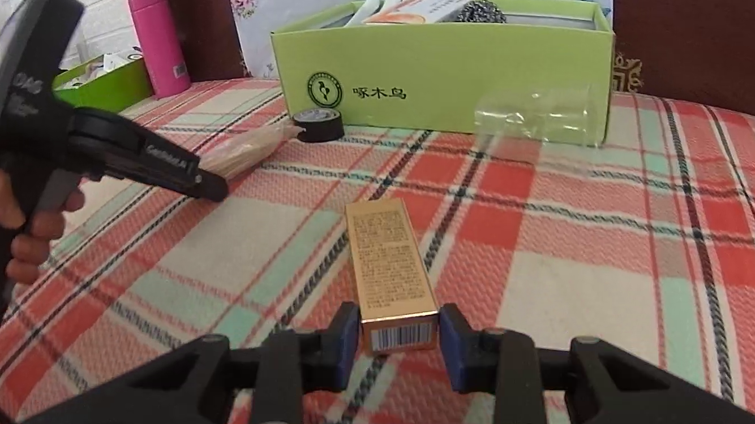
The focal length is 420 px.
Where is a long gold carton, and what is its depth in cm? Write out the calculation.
Location: (390, 263)
Edge pixels: (354, 281), (426, 270)
Size in the image = sqrt((426 - 354)**2 + (281 - 270)**2) = 73 px
Actual size ~ 2.5 cm
Distance from the camera = focal length * actual size / size in the image = 420 * 2.5 / 73 = 14.4 cm
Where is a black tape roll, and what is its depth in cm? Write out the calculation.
Location: (320, 126)
Edge pixels: (300, 128), (342, 121)
Size in the image = sqrt((342 - 300)**2 + (128 - 121)**2) = 43 px
Actual size ~ 3.5 cm
Distance from the camera = focal length * actual size / size in the image = 420 * 3.5 / 43 = 34.2 cm
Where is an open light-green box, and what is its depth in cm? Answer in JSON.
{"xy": [441, 71], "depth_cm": 29.8}
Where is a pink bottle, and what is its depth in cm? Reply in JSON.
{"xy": [158, 37], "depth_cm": 52.9}
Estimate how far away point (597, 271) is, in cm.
19.7
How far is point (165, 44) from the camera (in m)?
0.541
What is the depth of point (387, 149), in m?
0.319
